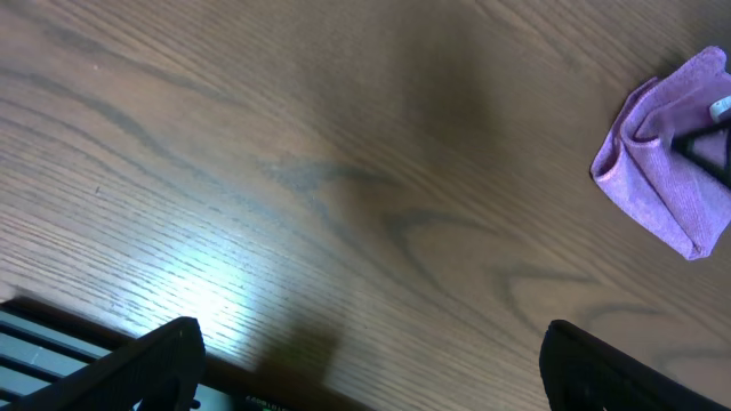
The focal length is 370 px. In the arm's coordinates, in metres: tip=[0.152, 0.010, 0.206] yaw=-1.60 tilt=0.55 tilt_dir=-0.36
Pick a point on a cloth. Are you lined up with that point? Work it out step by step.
Cloth: at (674, 199)
Going straight down, the gripper lands at: (315, 260)
Error right in the picture ~ 0.341 m
Error up in the picture ~ 0.059 m
Picture right, in the arm's axes = (cos(yaw), sin(yaw)) = (cos(-1.60), sin(-1.60)) = (-0.029, -1.000)
Picture up, in the arm's axes = (-sin(yaw), cos(yaw)) = (1.000, -0.029)
Move = error right * picture right + error up * picture up = 0.341 * (-0.029, -1.000) + 0.059 * (1.000, -0.029) = (0.049, -0.343) m
New position = tip + move = (0.152, 0.010) + (0.049, -0.343) = (0.201, -0.333) m
Distance to move = sqrt(0.049**2 + (-0.343)**2) = 0.346 m
Lined up (within 0.02 m)? 0.346 >= 0.02, so no
